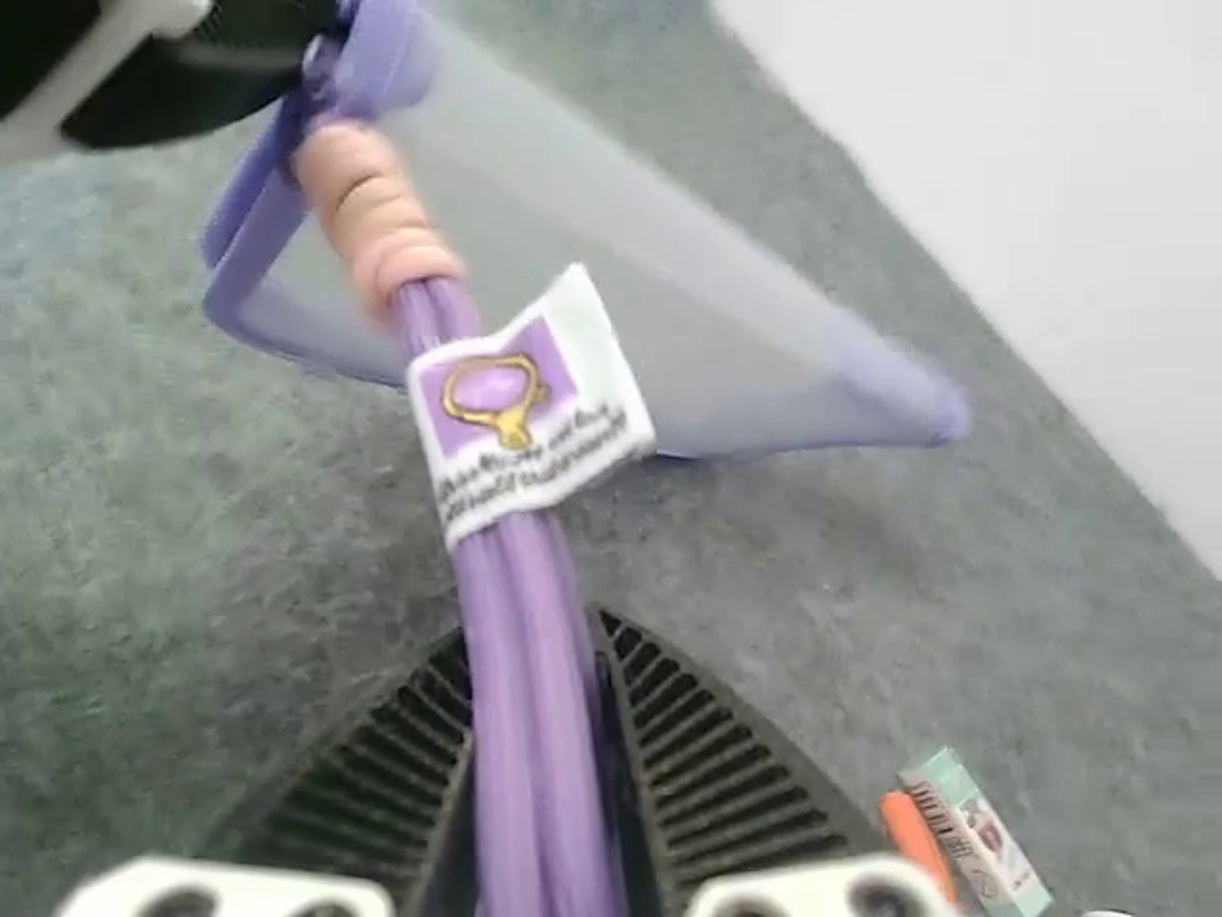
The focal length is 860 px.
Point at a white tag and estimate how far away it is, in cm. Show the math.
Location: (527, 409)
Edge pixels: (423, 443), (624, 359)
Apparent size = sqrt((624 - 423)**2 + (443 - 359)**2) = 218 px
Real size ~ 2.8 cm
Depth = focal length * real size / apparent size = 860 * 2.8 / 218 = 11.0 cm
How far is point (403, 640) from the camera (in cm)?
28.0
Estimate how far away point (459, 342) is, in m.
0.113
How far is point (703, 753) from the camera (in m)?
0.095
